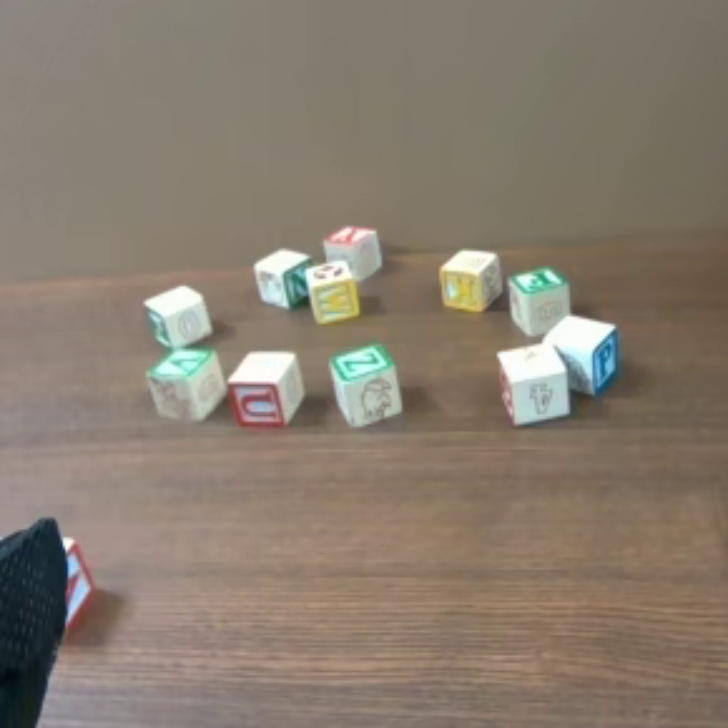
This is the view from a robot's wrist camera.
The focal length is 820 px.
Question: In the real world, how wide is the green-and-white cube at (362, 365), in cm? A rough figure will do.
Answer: 3 centimeters.

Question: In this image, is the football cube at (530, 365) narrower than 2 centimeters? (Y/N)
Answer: N.

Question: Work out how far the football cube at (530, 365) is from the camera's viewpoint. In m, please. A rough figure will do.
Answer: 0.42 meters.

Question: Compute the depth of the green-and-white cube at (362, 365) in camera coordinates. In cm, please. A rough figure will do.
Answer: 44 centimeters.

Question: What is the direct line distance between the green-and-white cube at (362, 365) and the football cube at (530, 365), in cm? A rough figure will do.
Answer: 9 centimeters.

